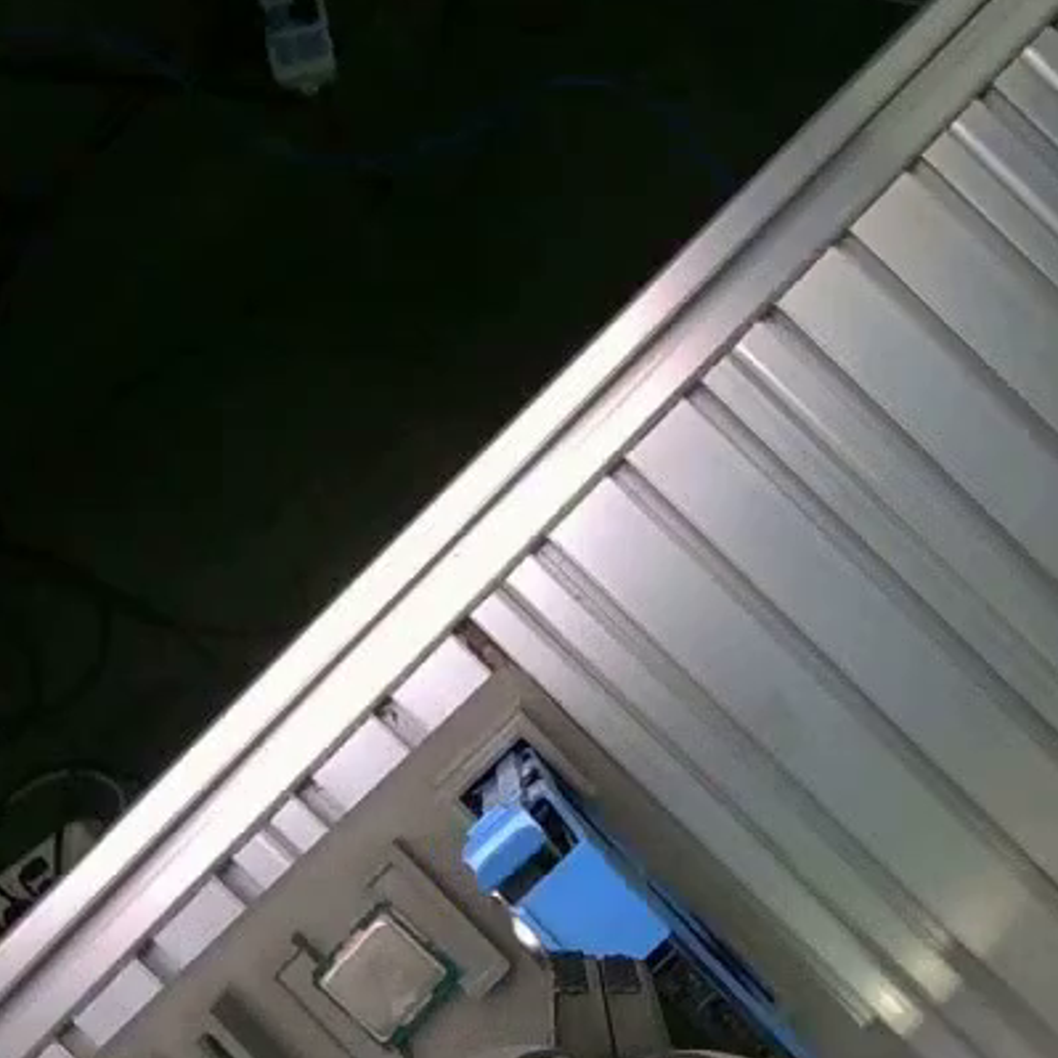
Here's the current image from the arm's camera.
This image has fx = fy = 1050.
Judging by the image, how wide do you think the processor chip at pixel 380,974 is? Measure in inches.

About 1.4 in.

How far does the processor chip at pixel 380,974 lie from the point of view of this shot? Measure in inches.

About 13.8 in.

